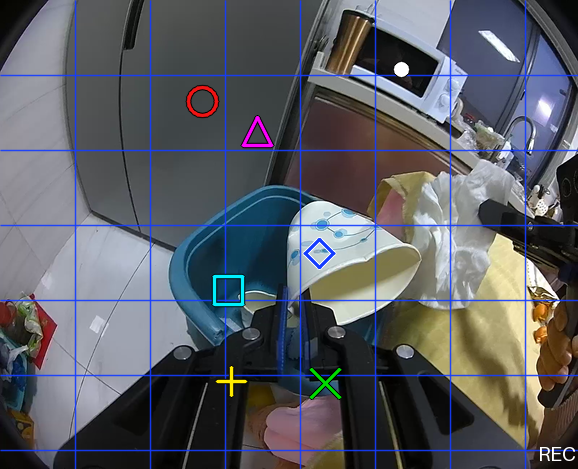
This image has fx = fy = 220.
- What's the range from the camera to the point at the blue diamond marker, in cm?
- 13.3 cm.
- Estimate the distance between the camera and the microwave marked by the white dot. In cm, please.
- 51.5 cm.
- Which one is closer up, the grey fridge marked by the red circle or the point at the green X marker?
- The point at the green X marker.
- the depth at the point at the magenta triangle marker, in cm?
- 48.1 cm.
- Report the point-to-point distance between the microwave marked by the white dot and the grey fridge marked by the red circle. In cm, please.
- 62.0 cm.
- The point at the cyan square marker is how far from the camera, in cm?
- 33.4 cm.
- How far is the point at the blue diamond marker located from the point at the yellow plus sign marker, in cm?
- 9.1 cm.
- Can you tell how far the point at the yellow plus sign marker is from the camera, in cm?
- 5.4 cm.
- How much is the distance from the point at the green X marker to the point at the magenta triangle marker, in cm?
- 50.3 cm.
